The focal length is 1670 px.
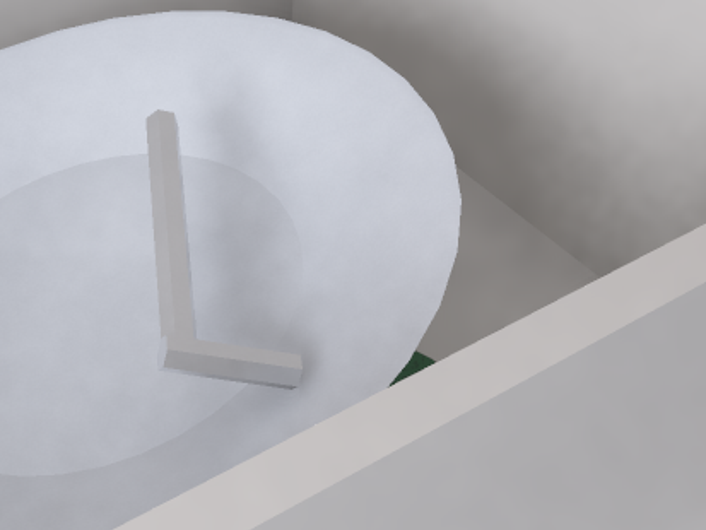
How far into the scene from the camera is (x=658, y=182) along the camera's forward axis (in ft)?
1.59

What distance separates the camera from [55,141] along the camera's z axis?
1.535ft

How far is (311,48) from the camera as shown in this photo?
0.45m

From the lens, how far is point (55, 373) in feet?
1.34

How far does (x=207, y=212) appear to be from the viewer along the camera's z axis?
17.26 inches

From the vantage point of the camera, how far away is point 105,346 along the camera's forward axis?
1.348 feet
